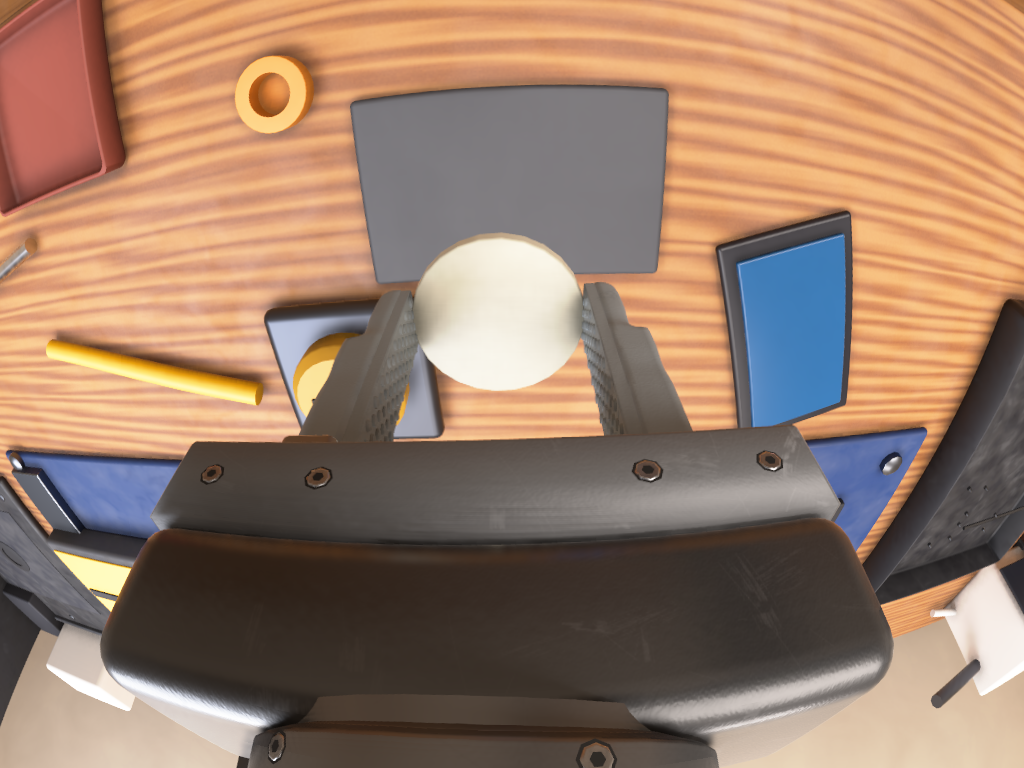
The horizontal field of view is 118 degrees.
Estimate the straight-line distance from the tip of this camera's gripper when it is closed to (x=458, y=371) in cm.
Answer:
2.4

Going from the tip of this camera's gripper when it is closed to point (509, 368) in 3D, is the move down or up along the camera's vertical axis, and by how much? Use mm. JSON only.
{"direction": "down", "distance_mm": 18}

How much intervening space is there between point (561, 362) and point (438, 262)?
0.053 metres

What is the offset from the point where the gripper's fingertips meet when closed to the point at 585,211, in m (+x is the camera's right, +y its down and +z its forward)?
(0.052, -0.089, 0.147)

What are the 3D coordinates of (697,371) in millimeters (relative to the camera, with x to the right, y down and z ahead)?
(154, -10, 394)

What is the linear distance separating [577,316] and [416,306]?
5.1 centimetres

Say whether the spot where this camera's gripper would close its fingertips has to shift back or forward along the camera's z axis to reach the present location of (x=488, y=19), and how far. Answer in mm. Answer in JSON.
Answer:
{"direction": "forward", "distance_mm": 81}

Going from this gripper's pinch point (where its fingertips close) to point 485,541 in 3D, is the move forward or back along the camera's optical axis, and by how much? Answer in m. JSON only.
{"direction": "back", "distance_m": 0.097}

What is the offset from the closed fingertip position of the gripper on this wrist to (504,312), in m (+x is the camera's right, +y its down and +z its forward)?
(0.002, 0.001, -0.008)

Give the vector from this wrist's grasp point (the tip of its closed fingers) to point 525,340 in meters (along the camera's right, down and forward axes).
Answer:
(0.009, 0.010, -0.002)

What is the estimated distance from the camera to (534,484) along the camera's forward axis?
2.79 inches

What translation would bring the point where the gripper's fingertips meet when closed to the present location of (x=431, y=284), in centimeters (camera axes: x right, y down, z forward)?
(-2.0, -0.7, -1.2)

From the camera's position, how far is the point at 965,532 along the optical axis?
593 millimetres

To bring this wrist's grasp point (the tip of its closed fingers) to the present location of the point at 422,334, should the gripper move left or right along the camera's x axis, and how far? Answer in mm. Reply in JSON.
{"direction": "left", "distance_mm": 25}

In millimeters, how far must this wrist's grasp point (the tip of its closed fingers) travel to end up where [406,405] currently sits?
243

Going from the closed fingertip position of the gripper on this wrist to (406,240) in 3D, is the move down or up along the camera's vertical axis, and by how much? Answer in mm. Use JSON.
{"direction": "up", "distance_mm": 73}

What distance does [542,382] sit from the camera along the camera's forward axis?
0.399 metres

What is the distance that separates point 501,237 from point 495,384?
0.052 meters

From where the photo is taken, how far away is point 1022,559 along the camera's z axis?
617 millimetres

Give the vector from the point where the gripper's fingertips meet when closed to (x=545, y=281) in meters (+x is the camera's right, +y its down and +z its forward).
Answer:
(0.015, -0.007, -0.014)
